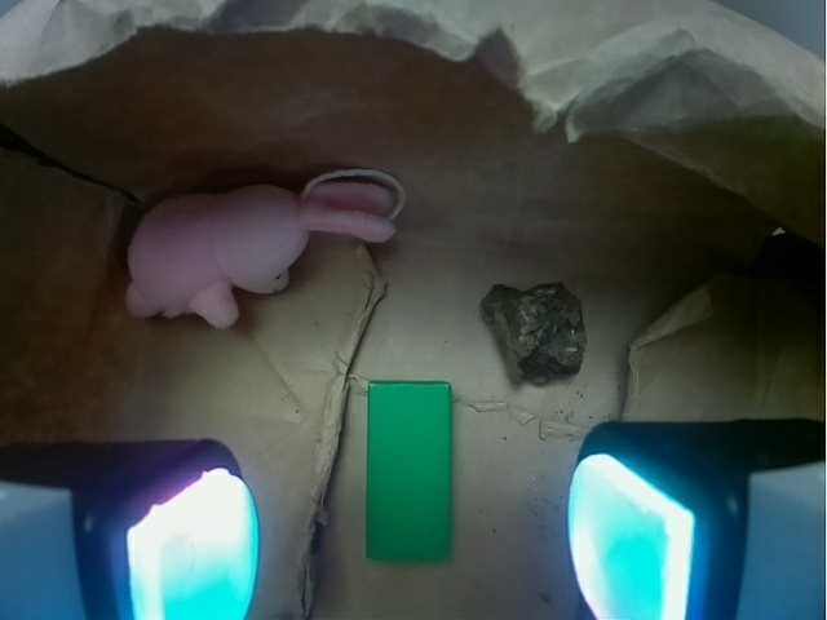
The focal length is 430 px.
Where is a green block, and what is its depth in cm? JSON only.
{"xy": [410, 469], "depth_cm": 15.6}
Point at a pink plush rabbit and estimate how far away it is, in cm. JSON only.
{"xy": [239, 252], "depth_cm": 14.3}
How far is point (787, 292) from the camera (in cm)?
15.7
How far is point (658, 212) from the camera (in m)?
0.15
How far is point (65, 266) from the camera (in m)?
0.14
